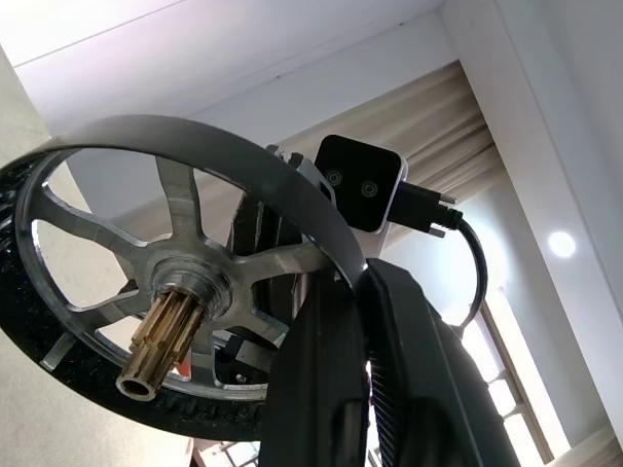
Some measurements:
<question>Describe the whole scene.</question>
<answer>A spoked metal wheel with a dark rim and a ridged, brownish shaft fills the left side of a tilted view, next to dark gripper parts. Behind them, a black and silver device with two round openings has a black cable plugged into it. The background shows a white ceiling, beige curtains, a bright round light and sunlit windows.</answer>
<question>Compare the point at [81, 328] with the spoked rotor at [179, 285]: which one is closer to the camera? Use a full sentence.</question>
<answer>Comparing how far the point at [81, 328] and the spoked rotor at [179, 285] are from the camera, the nearer is the spoked rotor at [179, 285].</answer>
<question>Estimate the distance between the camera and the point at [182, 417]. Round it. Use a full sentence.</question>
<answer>In this image, the depth of the point at [182, 417] is roughly 14 cm.</answer>
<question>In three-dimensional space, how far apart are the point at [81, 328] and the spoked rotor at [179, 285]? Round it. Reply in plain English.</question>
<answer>Straight-line distance, the point at [81, 328] to the spoked rotor at [179, 285]: 6 cm.</answer>
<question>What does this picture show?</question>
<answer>It shows a spoked metal wheel-like part with a ridged shaft at its centre, seen close up beside dark gripper parts in a bright room.</answer>
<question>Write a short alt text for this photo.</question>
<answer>A tilted close-up of a spoked metal wheel with a ridged central shaft, in a room with pale curtains.</answer>
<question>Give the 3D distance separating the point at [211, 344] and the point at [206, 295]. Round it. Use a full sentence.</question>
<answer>As the crow flies, the point at [211, 344] to the point at [206, 295] is 4 cm.</answer>
